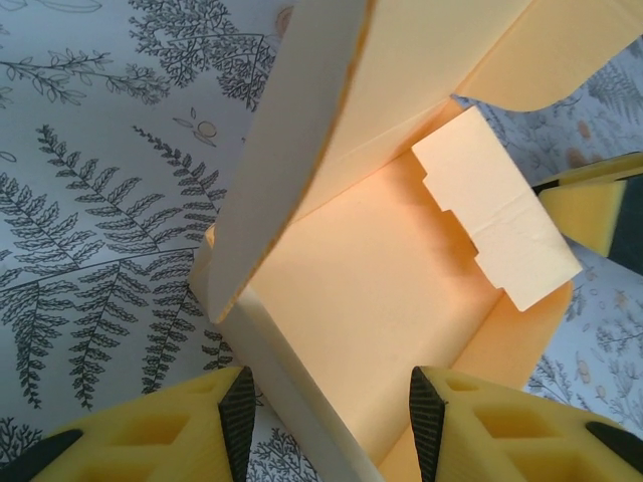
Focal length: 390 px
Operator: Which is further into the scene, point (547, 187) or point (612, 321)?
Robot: Point (612, 321).
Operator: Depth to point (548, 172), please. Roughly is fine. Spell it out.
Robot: Thirty centimetres.
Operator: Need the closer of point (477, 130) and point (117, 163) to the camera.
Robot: Point (117, 163).
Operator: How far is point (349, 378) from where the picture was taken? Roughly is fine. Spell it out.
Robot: Sixteen centimetres.
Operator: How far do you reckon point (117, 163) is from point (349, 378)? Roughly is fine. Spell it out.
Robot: Twelve centimetres.
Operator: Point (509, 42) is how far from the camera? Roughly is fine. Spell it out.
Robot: Fourteen centimetres.
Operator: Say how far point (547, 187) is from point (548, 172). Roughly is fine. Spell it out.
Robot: Ten centimetres.
